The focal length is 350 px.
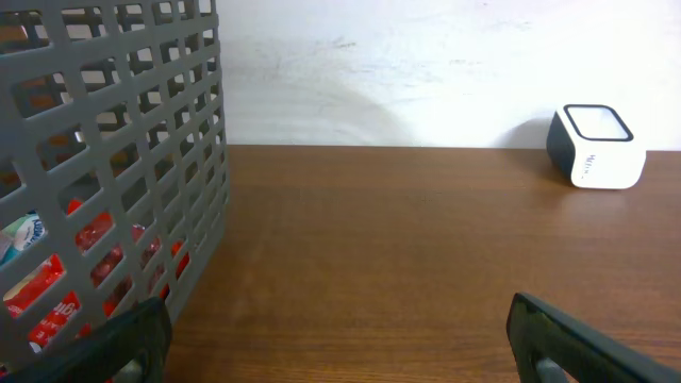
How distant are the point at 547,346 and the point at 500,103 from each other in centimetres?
57.7

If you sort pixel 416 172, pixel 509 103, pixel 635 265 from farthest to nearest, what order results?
pixel 509 103, pixel 416 172, pixel 635 265

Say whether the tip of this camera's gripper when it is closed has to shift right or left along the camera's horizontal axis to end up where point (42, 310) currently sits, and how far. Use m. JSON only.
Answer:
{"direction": "left", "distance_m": 0.120}

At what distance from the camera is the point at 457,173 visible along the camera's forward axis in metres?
0.53

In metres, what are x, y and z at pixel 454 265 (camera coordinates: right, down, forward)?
(0.117, 0.075, 0.355)

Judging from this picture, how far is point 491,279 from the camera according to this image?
33.8 cm

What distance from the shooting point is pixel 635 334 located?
11.10 inches

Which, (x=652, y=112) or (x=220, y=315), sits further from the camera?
(x=652, y=112)

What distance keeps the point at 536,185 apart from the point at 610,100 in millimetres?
223

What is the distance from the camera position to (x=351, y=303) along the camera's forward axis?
1.024ft

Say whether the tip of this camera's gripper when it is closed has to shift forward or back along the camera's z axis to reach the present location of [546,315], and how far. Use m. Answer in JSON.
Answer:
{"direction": "back", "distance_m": 0.017}

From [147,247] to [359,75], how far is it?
44.2cm

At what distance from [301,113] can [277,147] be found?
7.6cm

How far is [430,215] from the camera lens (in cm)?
43.6

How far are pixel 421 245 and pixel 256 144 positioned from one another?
1.296 feet

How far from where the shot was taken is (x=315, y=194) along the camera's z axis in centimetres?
48.2

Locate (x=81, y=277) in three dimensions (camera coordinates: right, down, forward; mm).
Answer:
(-125, 41, 164)

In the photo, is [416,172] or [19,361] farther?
[416,172]

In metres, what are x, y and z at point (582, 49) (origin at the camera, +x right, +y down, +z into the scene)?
(0.371, -0.220, 0.526)

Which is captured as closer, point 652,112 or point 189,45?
point 189,45

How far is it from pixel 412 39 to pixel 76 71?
49.0cm

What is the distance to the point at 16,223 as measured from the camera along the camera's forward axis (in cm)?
27.2

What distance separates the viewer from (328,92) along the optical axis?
0.59 m

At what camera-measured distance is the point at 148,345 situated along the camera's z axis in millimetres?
84

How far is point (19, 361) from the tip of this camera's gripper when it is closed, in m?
0.13

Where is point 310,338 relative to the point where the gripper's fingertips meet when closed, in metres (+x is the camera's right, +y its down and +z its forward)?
(-0.025, 0.086, 0.185)

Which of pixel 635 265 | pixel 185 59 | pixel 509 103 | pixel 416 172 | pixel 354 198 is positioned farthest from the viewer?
pixel 509 103
